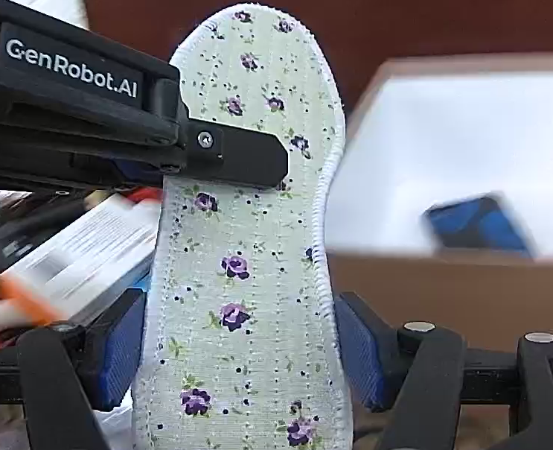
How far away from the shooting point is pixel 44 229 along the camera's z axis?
1.385 ft

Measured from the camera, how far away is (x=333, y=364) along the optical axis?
0.13 m

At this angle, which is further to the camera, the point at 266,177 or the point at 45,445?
the point at 266,177

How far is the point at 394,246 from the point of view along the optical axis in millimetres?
437

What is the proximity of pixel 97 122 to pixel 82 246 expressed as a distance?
11.24 inches

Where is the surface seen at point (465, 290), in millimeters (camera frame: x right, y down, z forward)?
(85, 30, 239)

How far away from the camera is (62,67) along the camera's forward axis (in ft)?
0.33

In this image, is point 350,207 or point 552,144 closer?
point 350,207

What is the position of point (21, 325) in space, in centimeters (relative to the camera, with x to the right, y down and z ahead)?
(-17.3, 7.2, 35.1)

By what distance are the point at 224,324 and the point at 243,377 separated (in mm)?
14

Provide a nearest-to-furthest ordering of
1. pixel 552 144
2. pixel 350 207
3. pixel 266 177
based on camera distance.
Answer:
pixel 266 177, pixel 350 207, pixel 552 144

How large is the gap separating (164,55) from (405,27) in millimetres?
249

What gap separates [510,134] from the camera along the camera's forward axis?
0.45m

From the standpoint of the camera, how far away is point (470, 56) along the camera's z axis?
0.44m

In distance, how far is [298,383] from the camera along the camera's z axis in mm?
126

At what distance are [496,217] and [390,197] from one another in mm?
101

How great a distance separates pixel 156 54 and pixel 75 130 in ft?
1.56

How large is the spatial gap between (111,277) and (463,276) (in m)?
0.22

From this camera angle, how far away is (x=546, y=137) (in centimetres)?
44.1

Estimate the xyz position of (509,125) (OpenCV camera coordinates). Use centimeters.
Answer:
(20.2, -8.2, 44.7)

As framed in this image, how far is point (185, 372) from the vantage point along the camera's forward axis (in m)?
0.12

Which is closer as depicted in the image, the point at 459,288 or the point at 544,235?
the point at 459,288

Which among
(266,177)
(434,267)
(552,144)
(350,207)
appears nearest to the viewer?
(266,177)
